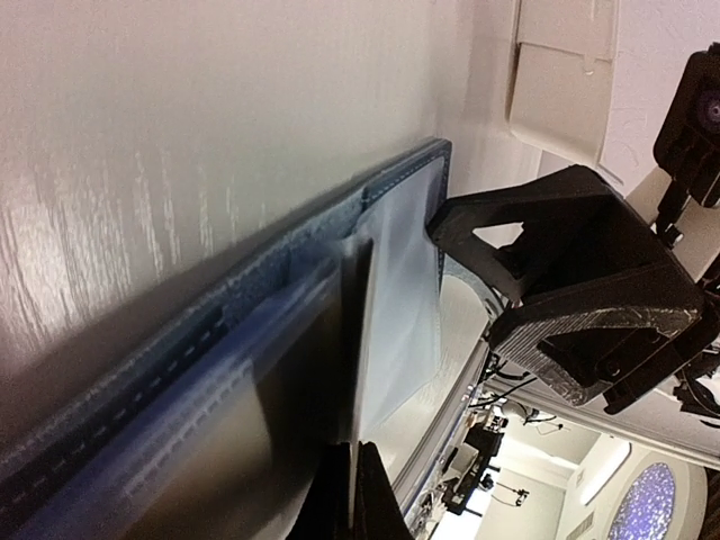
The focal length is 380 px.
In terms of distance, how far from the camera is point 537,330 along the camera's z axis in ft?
0.306

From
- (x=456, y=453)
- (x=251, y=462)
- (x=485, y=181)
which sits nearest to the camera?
(x=251, y=462)

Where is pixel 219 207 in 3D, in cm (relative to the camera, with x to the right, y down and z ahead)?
(-1.8, -0.8, 5.2)

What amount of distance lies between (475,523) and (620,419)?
4179 millimetres

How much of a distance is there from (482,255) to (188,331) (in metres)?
0.115

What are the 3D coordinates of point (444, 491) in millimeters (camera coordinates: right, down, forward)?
(234, 558, 812)

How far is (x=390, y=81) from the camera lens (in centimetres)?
8.2

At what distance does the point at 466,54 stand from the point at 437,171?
48 millimetres

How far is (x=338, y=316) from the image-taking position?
3.26 inches

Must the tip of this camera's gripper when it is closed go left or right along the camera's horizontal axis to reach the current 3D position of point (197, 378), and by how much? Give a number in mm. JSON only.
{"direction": "left", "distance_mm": 22}

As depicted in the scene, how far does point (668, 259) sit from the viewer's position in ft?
0.340

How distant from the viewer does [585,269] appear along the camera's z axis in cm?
14.4

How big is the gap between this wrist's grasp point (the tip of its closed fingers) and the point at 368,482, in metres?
0.021

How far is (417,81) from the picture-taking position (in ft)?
0.307

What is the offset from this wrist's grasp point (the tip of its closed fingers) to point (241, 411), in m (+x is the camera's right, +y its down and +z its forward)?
(-0.018, -0.028, -0.032)

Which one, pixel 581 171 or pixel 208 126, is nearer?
pixel 208 126

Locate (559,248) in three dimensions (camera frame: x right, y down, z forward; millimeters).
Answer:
(91, -7, 149)

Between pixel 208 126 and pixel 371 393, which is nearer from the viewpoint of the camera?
pixel 208 126

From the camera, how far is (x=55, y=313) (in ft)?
0.112

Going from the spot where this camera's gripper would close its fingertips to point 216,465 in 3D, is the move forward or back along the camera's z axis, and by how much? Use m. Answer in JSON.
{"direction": "back", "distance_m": 0.035}

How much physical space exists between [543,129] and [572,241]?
9.1 centimetres

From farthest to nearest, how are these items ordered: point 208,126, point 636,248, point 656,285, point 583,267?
point 583,267
point 636,248
point 656,285
point 208,126

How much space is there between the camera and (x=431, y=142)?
11.4cm

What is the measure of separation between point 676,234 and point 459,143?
0.332 ft

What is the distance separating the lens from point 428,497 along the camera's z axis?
0.628 m

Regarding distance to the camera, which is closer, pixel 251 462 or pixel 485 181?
pixel 251 462

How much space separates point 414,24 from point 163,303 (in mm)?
85
